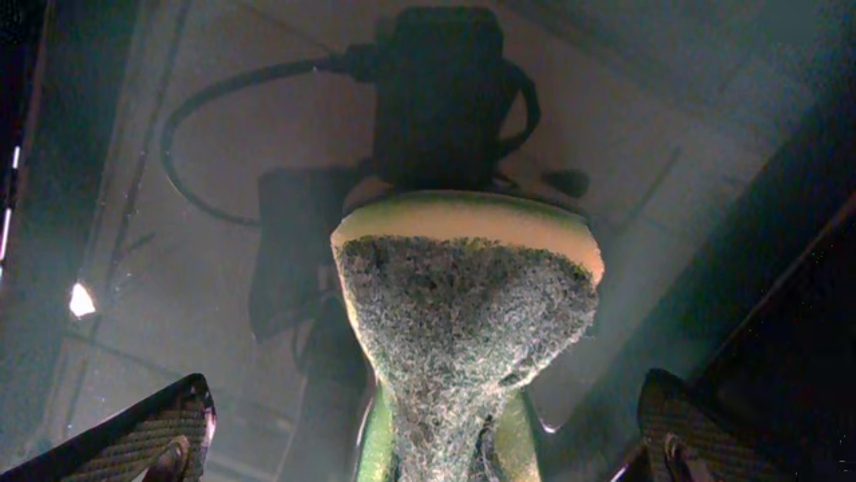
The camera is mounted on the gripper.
> Is the fingertip distance to the green scrub sponge at column 462, row 308 shorter than 2 inches?
Yes
